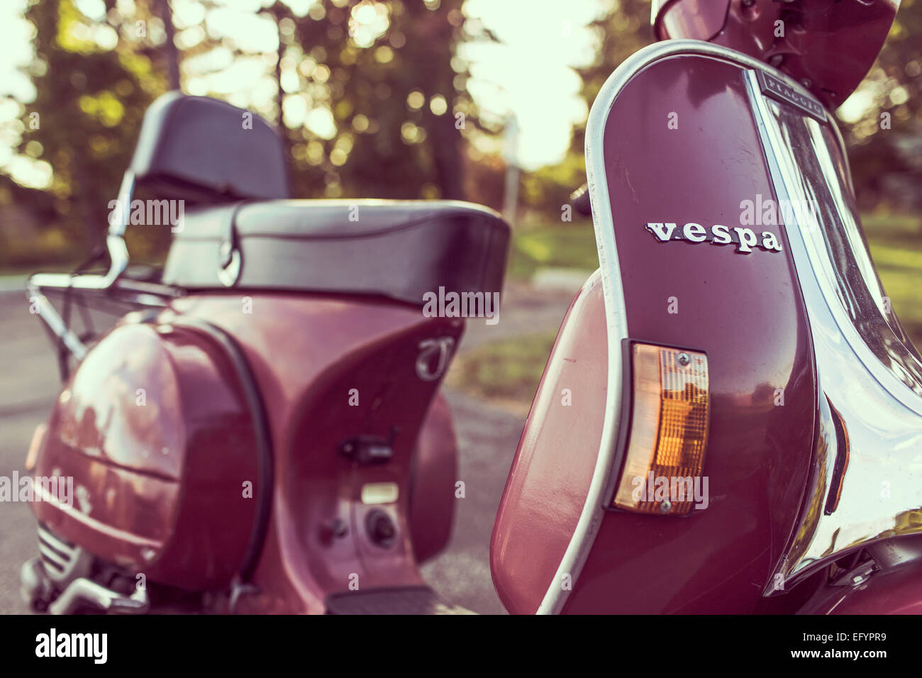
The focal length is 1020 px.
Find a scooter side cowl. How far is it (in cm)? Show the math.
Pixel: (154, 457)
Edges: (132, 324), (174, 586)
Apparent size = sqrt((174 - 132)**2 + (586 - 324)**2) = 265 px
Real size ~ 32.2 cm
Distance = focal length * real size / apparent size = 1020 * 32.2 / 265 = 123.9 cm
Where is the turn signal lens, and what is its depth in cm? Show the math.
Pixel: (666, 432)
Edges: (660, 513), (671, 349)
Apparent size = sqrt((671 - 660)**2 + (513 - 349)**2) = 164 px
Real size ~ 13.1 cm
Distance = focal length * real size / apparent size = 1020 * 13.1 / 164 = 81.5 cm
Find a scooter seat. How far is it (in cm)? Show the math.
Pixel: (342, 247)
Edges: (171, 247), (506, 247)
Apparent size = 506 - 171 = 335 px
Real size ~ 41.8 cm
Distance = focal length * real size / apparent size = 1020 * 41.8 / 335 = 127.3 cm
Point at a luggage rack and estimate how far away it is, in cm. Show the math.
Pixel: (96, 288)
Edges: (52, 332), (132, 174)
Apparent size = sqrt((132 - 52)**2 + (332 - 174)**2) = 177 px
Real size ~ 26.6 cm
Distance = focal length * real size / apparent size = 1020 * 26.6 / 177 = 153.3 cm
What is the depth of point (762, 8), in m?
0.96
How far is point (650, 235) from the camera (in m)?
0.85
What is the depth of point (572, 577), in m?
0.82
